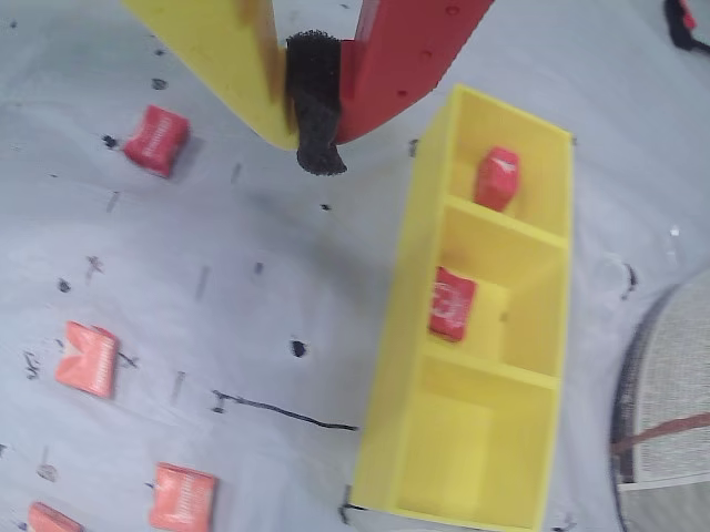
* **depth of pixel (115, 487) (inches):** 6.6
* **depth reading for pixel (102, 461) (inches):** 6.7
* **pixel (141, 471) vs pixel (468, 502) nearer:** pixel (141, 471)
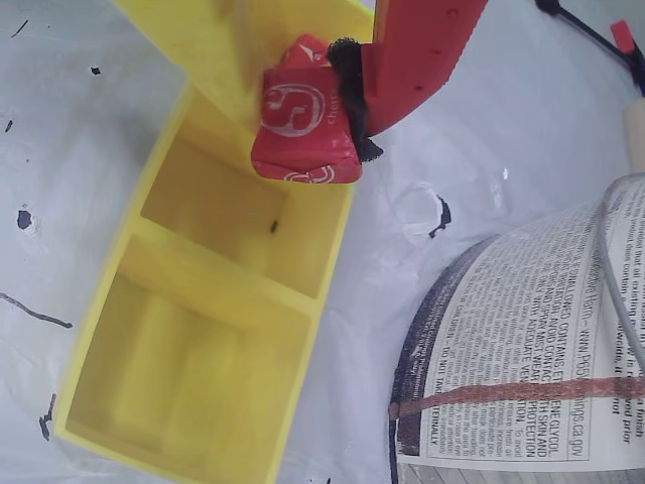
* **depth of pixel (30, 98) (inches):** 6.3
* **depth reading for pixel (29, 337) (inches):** 5.6
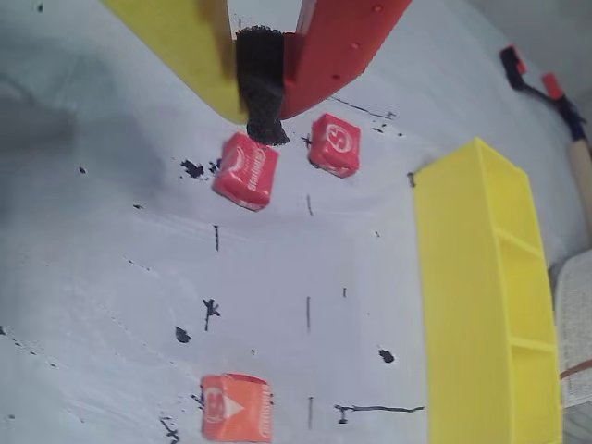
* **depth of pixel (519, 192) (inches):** 13.5
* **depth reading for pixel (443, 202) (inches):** 12.4
